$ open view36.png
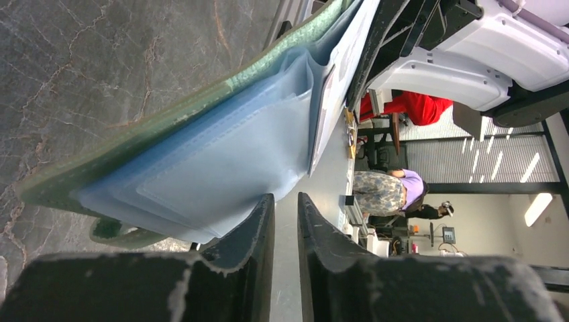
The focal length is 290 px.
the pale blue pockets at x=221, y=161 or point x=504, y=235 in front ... the pale blue pockets at x=221, y=161
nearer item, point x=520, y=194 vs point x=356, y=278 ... point x=356, y=278
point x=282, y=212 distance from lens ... 43.5 centimeters
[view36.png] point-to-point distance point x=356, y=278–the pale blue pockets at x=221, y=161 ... 7.9 centimeters
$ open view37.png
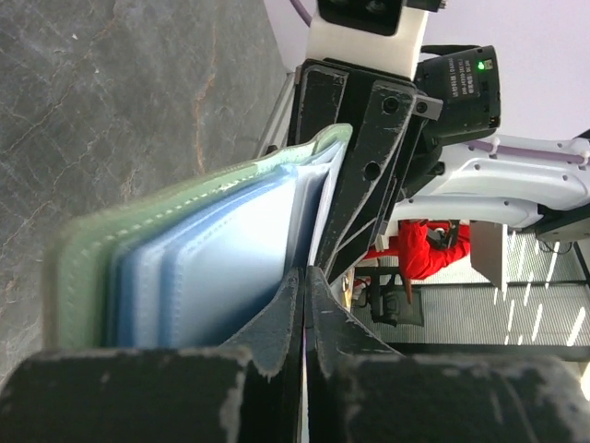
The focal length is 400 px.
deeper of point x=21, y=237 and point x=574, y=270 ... point x=574, y=270
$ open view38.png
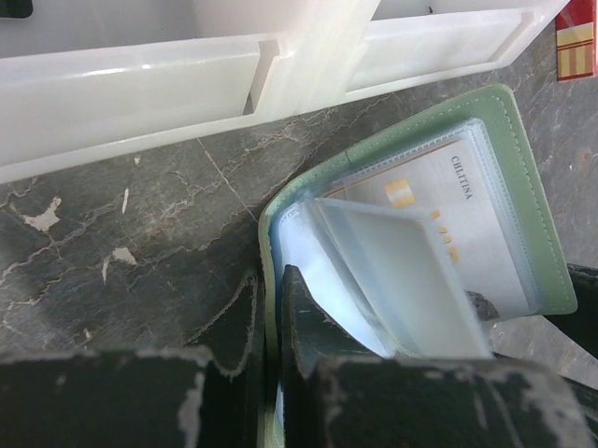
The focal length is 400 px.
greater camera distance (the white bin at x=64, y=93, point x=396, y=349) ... point x=396, y=349
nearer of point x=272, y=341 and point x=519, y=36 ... point x=272, y=341
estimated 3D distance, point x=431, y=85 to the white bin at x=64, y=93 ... 17.2 centimeters
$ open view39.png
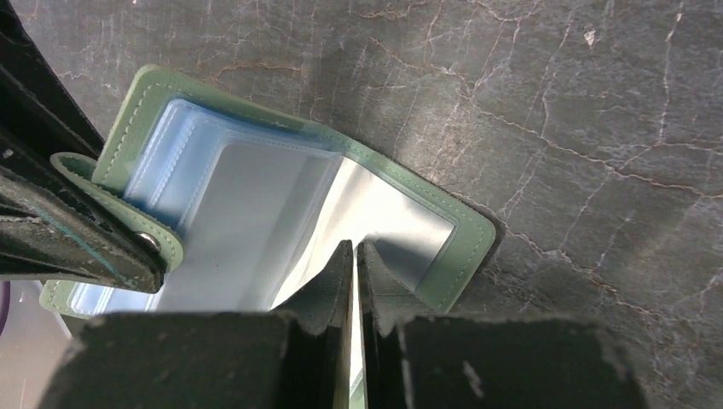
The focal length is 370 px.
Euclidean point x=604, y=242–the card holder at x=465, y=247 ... 4.3 centimeters
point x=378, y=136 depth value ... 15.1 centimeters
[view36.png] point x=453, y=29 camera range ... 28.6 centimeters
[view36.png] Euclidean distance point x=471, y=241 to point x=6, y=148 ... 512.8 centimeters
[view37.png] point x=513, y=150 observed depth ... 36.2 centimeters
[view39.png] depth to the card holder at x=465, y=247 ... 13.5 centimeters
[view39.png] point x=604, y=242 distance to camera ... 11.2 centimeters
